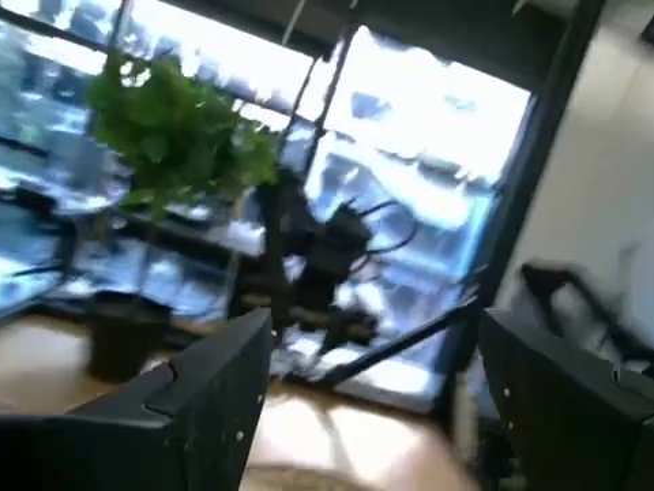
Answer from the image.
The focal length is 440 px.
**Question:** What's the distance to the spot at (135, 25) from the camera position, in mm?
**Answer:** That's 2468 mm.

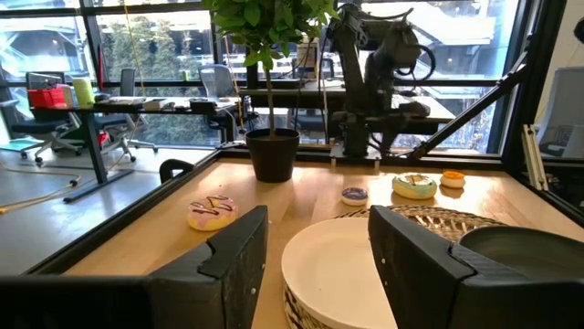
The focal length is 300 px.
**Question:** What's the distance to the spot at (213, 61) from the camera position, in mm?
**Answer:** That's 3132 mm.

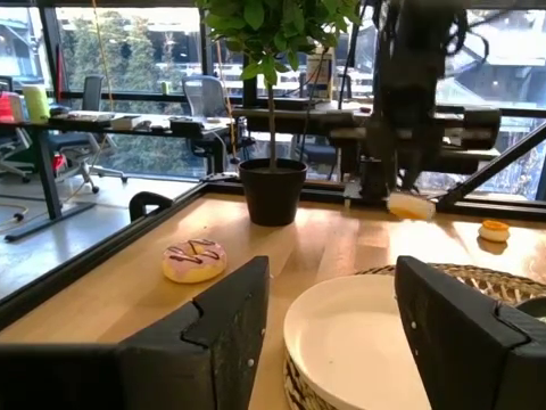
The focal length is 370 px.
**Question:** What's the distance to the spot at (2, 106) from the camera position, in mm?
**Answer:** That's 2070 mm.

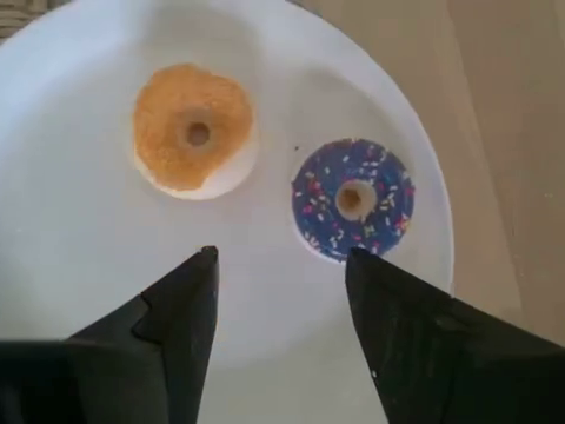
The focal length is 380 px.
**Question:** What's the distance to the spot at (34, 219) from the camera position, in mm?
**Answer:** That's 138 mm.

